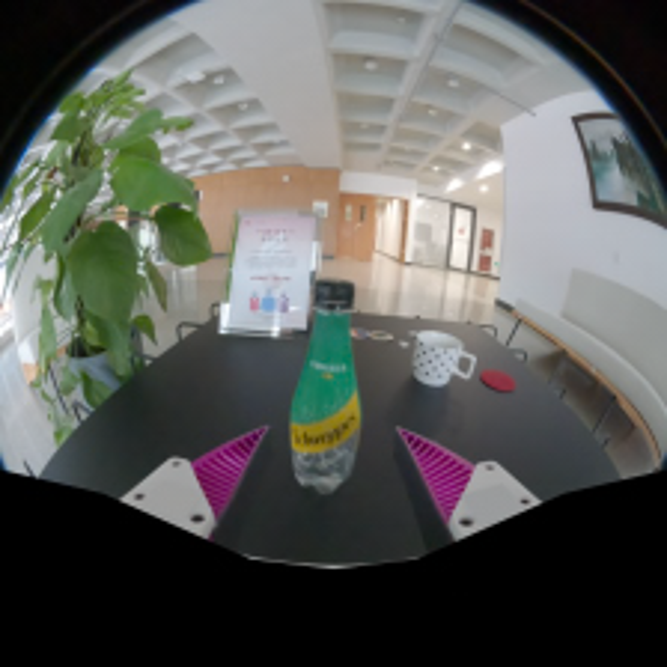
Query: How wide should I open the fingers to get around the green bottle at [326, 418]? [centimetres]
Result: Something like 5.3 cm.
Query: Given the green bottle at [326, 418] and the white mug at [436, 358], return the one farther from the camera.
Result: I think the white mug.
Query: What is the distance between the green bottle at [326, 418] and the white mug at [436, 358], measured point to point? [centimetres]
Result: Just about 30.1 cm.
